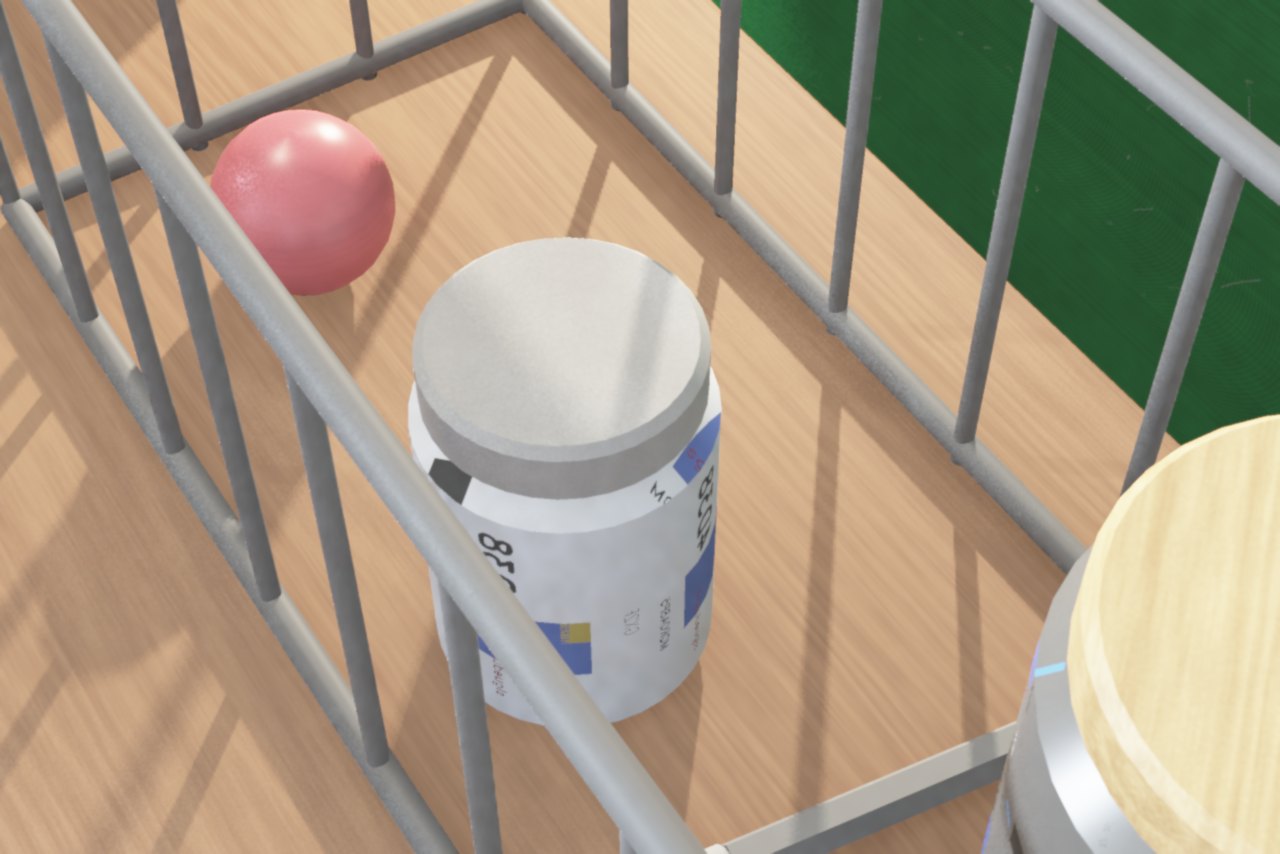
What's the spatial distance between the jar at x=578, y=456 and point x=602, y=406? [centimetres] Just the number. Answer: 1
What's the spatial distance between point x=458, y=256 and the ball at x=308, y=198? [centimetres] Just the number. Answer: 5
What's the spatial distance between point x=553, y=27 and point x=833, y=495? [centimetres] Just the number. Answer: 17
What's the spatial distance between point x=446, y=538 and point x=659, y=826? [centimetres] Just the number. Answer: 5
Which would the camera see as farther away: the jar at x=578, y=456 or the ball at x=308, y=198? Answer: ball
